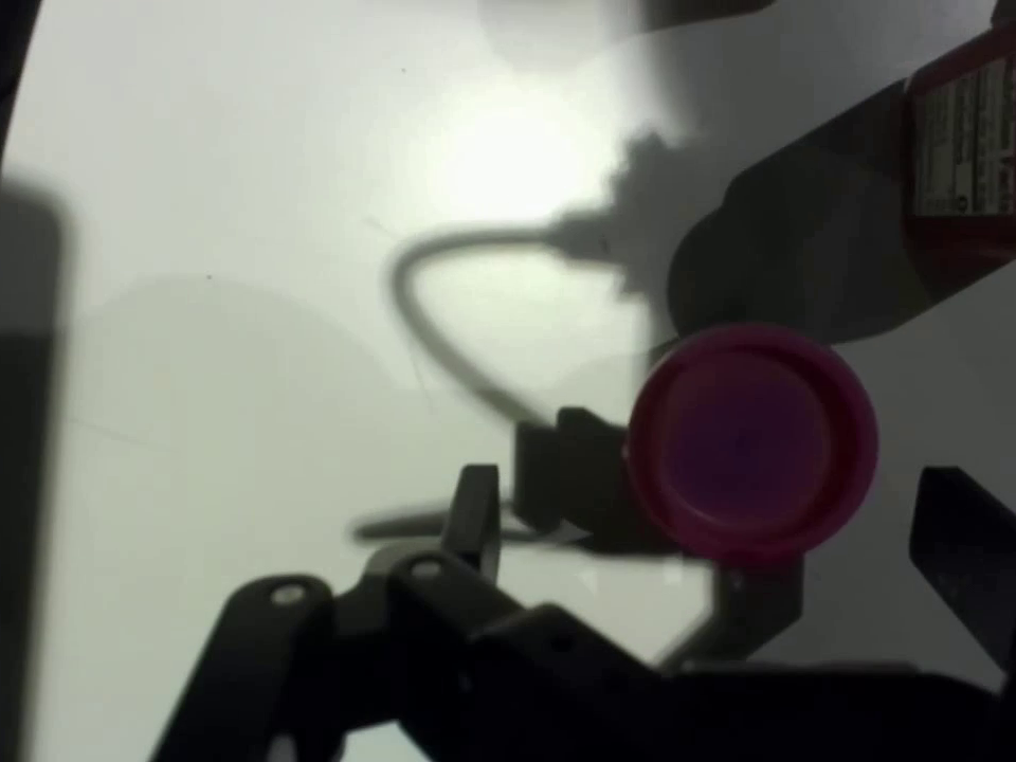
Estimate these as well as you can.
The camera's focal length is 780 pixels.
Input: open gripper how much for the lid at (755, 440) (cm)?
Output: 5.0 cm
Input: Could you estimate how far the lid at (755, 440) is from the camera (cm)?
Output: 16.0 cm
